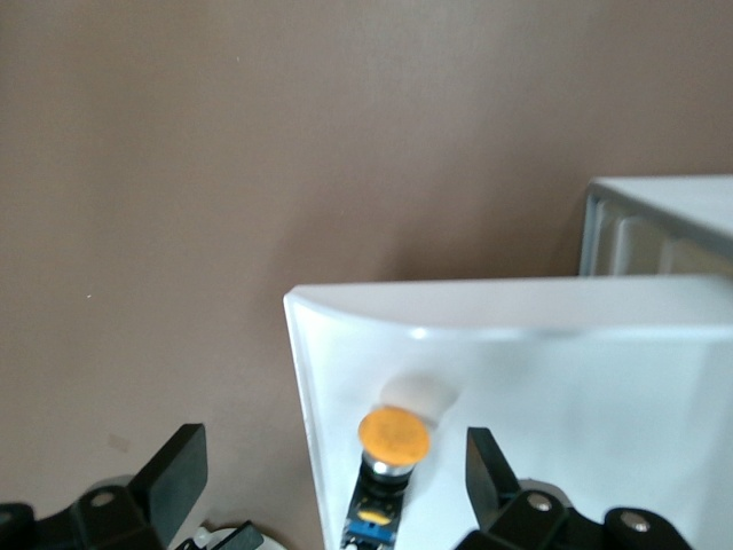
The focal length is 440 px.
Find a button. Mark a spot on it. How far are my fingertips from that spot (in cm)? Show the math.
Where the fingertips would meet: pixel (340, 438), depth ≈ 16.4 cm
Button: pixel (393, 441), depth ≈ 23.6 cm
Ahead = object depth − fingertip depth = 23.6 − 16.4 = 7.2 cm
Right of the fingertips ≈ 2.4 cm
Down from the fingertips ≈ 2.8 cm
Straight-line distance = √(ahead² + right² + down²) = √(7.2² + 2.4² + 2.8²) = 8.1 cm
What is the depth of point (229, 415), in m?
0.55
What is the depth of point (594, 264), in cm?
38.2
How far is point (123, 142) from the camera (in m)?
0.45
